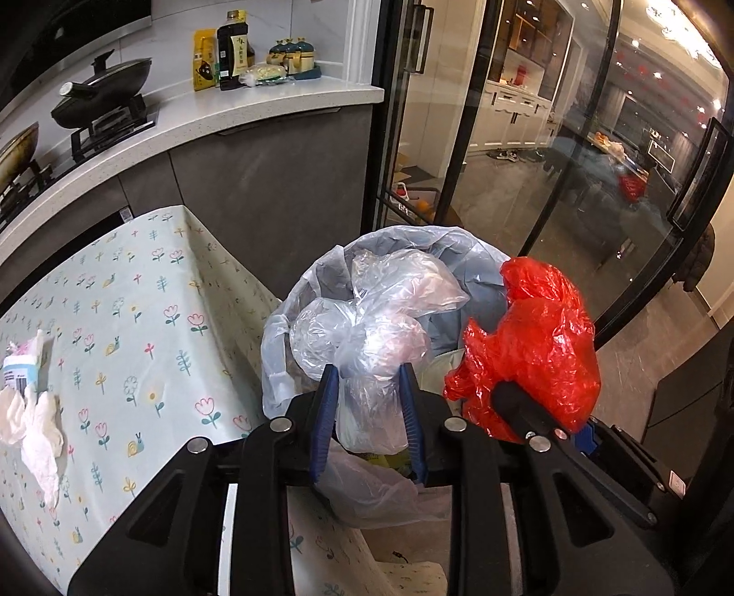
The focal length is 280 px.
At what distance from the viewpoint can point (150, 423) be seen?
0.146m

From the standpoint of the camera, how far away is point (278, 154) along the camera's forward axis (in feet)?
1.895

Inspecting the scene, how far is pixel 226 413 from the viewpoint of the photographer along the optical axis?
6.45 inches

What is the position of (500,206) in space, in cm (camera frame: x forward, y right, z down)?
(56.2, 29.7, -20.5)

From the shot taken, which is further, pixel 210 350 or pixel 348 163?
pixel 348 163

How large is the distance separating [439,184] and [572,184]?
354 millimetres

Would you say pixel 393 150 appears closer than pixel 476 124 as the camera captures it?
No

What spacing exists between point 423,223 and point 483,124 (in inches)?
14.14

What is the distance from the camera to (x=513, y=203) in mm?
532

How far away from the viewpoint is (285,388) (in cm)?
17.1

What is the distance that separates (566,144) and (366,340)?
53.0 cm

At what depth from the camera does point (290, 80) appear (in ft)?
2.000

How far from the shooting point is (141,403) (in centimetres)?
15.3

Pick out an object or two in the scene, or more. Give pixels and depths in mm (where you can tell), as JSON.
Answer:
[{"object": "crumpled clear plastic bag", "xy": [367, 321]}, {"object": "flower-print cloth", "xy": [138, 321], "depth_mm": 196}, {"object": "small packet", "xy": [19, 367]}, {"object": "trash bin", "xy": [477, 271], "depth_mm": 280}, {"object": "kitchen counter", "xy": [257, 106], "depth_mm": 448}, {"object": "red bag", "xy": [532, 349], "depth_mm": 114}]

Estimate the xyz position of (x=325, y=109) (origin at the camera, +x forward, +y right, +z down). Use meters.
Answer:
(0.549, -0.101, -0.438)

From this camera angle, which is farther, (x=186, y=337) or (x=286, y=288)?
(x=286, y=288)

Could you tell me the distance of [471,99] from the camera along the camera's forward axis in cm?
46.4

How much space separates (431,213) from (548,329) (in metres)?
0.692
